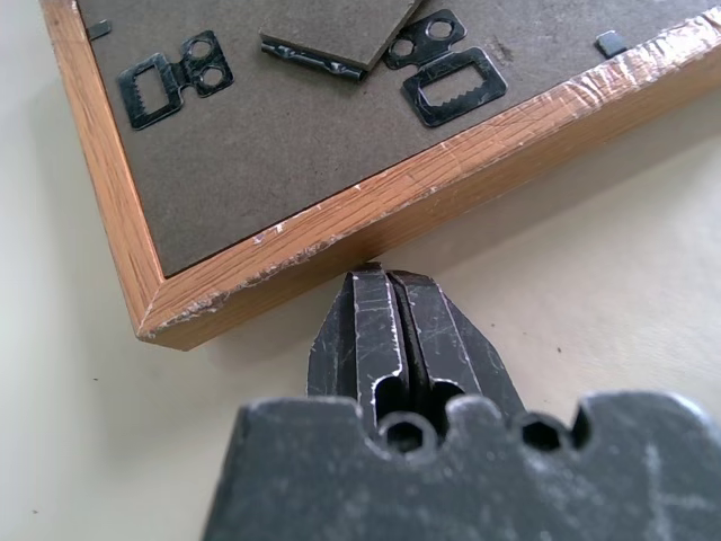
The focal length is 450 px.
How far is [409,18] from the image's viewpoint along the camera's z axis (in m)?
0.106

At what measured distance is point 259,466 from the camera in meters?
0.045

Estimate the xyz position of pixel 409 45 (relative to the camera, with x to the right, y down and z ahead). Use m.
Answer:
(0.014, -0.055, 0.109)

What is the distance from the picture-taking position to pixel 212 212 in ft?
0.338

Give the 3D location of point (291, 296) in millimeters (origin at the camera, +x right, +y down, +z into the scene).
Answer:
(-16, 7, 111)

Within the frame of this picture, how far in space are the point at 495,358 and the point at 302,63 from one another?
0.287ft

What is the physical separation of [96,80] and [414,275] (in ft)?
0.348

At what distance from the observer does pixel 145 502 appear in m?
0.108

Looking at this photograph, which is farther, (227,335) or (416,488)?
(227,335)

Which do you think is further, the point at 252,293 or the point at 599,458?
the point at 252,293

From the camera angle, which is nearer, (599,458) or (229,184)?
(599,458)

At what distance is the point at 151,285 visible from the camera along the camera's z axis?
0.324 ft

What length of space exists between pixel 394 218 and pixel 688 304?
7.0 centimetres

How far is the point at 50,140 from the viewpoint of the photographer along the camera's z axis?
157mm

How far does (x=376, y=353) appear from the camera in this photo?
6.9 cm

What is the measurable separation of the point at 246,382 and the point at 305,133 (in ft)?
0.207

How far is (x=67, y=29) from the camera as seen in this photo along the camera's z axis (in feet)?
0.431

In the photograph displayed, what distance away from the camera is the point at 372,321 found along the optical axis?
7.5cm

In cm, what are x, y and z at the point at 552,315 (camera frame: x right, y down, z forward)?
(4.6, 1.1, 10.4)

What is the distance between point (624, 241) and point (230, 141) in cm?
9.9

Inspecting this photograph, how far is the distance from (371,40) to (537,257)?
0.069 metres
